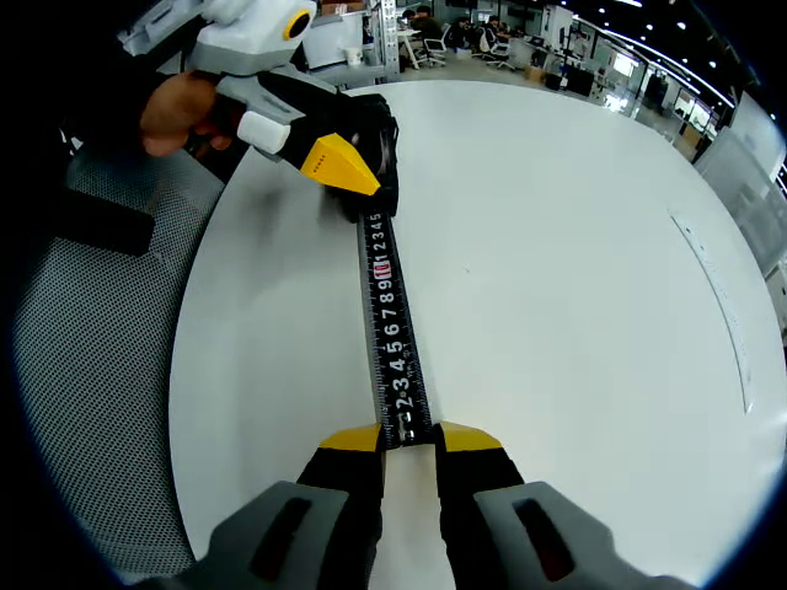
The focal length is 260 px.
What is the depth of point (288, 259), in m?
0.185
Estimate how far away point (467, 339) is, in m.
0.148
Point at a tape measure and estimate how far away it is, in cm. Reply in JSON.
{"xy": [397, 377], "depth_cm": 12.4}
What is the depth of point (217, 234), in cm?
21.1
